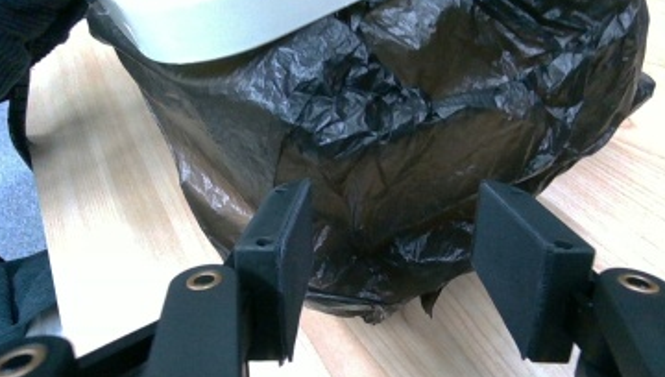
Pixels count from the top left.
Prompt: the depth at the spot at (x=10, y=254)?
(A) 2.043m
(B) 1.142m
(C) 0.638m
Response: B

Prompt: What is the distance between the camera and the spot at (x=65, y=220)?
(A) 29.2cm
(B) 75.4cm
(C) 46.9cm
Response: A

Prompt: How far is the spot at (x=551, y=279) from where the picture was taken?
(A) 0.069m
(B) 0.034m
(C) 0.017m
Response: A

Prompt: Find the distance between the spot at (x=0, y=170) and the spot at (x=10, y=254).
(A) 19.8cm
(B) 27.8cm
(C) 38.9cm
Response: C

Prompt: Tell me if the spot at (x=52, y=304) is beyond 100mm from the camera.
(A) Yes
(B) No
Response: A

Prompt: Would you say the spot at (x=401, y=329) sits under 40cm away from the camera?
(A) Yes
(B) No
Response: A

